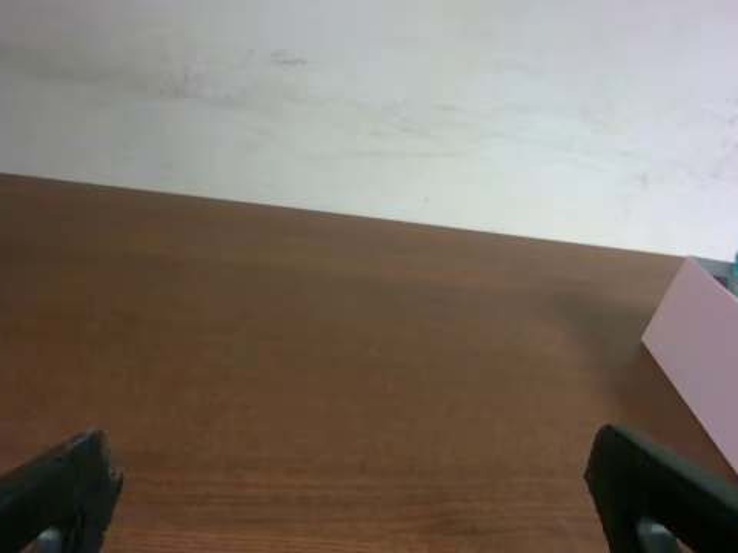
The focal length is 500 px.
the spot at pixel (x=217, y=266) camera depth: 470 mm
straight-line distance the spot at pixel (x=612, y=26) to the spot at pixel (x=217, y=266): 489 mm
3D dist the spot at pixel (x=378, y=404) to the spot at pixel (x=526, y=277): 279 mm
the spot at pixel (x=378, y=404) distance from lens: 343 mm
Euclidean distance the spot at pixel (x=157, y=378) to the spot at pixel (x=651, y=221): 629 mm
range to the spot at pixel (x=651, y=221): 664 mm
